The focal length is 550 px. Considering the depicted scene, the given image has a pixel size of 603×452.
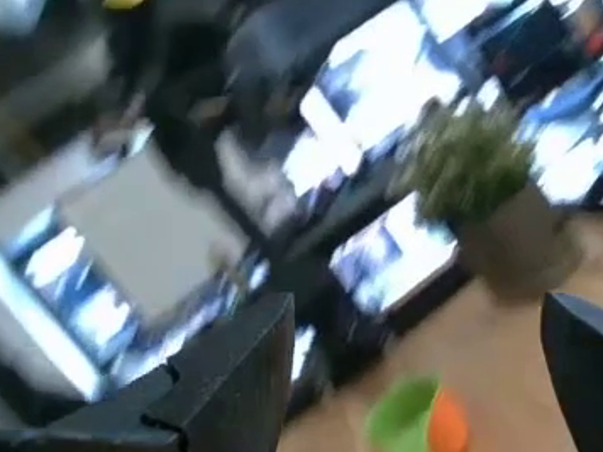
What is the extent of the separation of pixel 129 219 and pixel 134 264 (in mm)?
277

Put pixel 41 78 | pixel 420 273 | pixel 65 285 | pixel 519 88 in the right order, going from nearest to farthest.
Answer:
pixel 420 273, pixel 519 88, pixel 41 78, pixel 65 285

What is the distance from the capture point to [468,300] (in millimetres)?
727

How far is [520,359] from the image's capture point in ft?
1.697

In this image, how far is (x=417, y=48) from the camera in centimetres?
254.1

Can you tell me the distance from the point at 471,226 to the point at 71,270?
3.308 metres

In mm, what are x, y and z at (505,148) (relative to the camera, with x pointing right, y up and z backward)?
(219, 83, -565)

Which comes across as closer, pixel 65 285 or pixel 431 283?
pixel 431 283

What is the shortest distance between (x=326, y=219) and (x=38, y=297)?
281.5cm

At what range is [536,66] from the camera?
90.62 inches

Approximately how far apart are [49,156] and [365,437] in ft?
9.473

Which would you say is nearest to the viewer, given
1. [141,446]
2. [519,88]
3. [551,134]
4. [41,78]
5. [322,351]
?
[141,446]

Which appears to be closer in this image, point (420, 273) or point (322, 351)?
point (322, 351)

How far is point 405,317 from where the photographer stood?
79.1 centimetres

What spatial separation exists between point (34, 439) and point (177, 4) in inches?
17.84

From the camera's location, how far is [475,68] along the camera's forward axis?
96.59 inches

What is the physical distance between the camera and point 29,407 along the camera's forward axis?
0.742 metres

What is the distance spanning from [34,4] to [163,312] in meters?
1.777

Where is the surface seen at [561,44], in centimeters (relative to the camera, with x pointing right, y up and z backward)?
(113.0, 78.9, -225.4)

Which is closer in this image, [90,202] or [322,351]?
[322,351]

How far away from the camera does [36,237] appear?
3390mm

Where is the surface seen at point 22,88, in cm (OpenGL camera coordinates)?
(-138.3, 69.0, -294.5)

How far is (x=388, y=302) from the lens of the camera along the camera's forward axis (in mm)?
840
